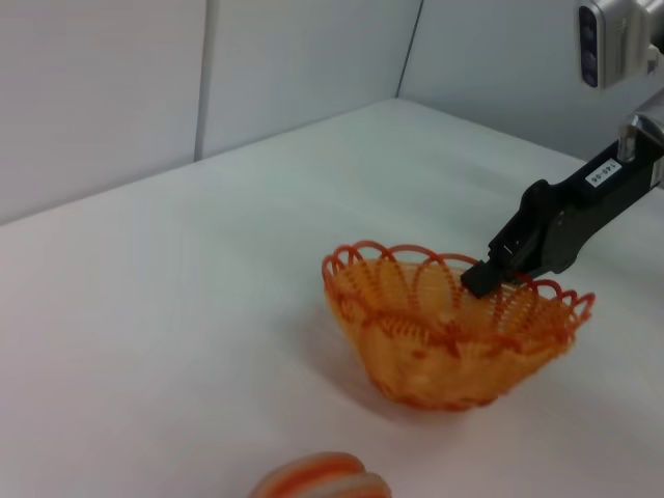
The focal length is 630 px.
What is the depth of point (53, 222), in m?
0.425
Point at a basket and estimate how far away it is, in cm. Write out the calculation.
Position in the image: (439, 348)
Edge pixels: (327, 300), (547, 362)
Size in the image = sqrt((547 - 327)**2 + (362 - 300)**2) = 229 px
Physical size ~ 11.4 cm
Depth = focal length * physical size / size in the image = 630 * 11.4 / 229 = 31.4 cm
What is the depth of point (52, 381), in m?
0.305
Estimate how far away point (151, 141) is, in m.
0.499
